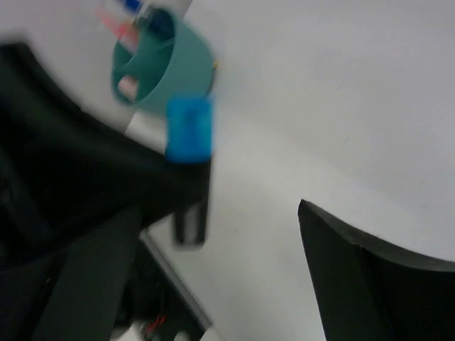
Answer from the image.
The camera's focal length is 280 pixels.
1. depth check: moving the teal organizer at (x=169, y=67) to the blue cap at (x=188, y=114), does it go closer to the camera or farther from it?
[A] farther
[B] closer
B
2. If only the blue cap at (x=188, y=114) can move, must it move right to line up with the gripper?
[A] No
[B] Yes
B
3. What's the sideways direction that gets the gripper in line with the teal organizer at (x=169, y=67)?
[A] left
[B] right
A
